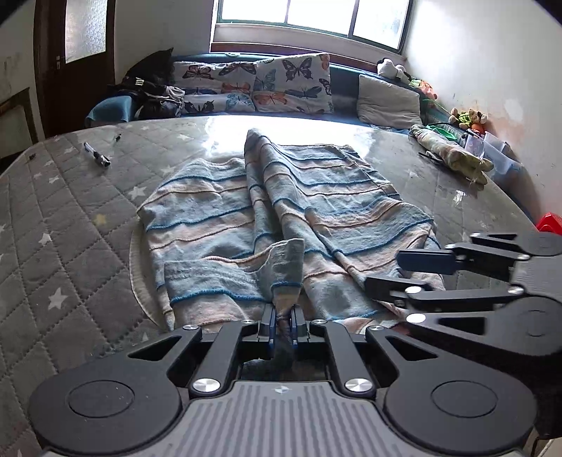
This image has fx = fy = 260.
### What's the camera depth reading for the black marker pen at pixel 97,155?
32.3 centimetres.

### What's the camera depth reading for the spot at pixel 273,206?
26.1 centimetres.

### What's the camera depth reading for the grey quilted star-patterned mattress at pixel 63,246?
20.4 centimetres.

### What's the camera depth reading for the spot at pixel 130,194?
27.5 centimetres.

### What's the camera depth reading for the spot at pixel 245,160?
32.7 centimetres.

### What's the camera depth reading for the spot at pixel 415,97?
174.6 centimetres.

